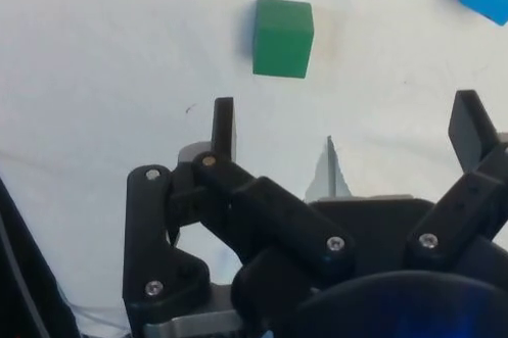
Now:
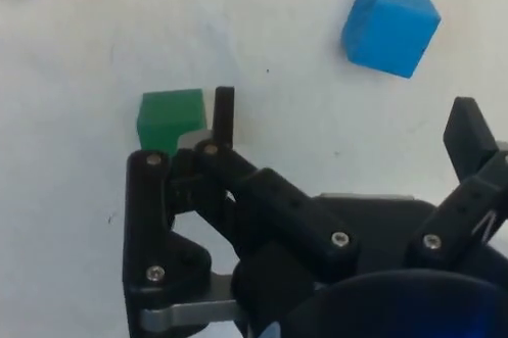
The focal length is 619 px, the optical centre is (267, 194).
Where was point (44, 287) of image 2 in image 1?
[108, 161]
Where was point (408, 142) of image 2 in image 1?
[468, 82]
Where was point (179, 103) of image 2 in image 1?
[294, 12]
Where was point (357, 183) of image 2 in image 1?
[413, 111]
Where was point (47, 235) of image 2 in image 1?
[127, 113]
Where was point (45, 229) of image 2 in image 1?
[127, 107]
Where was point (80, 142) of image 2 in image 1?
[187, 32]
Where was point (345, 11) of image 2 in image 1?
out of view
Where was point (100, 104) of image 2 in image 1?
[217, 0]
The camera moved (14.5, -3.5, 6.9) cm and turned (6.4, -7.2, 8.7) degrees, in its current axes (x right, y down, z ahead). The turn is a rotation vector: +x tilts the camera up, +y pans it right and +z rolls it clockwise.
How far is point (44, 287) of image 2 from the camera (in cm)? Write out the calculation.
In image 1: (108, 161)
Lens distortion: small
Corrected for the turn = (108, 161) rotated by (-6.4, 7.2, -8.7) degrees = (190, 248)
Disparity in x = 190 − 44 = 146 px
Pixels from centre = 190 − 267 = -77 px
Depth = (focal length × move right − pixels from centre × move ahead) ÷ disparity = (619 × 14.5 − (-77) × 6.9) ÷ 146 = (8975.5 − (-531.3)) ÷ 146 = 9506.8 ÷ 146 = 65.1 cm
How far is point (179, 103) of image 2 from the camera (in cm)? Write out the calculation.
In image 1: (294, 12)
Lens distortion: small
Corrected for the turn = (294, 12) rotated by (-6.4, 7.2, -8.7) degrees = (348, 76)
Disparity in x = 348 − 179 = 169 px
Pixels from centre = 348 − 267 = 81 px
Depth = (focal length × move right − pixels from centre × move ahead) ÷ disparity = (619 × 14.5 − 81 × 6.9) ÷ 169 = (8975.5 − 558.9) ÷ 169 = 8416.6 ÷ 169 = 49.8 cm
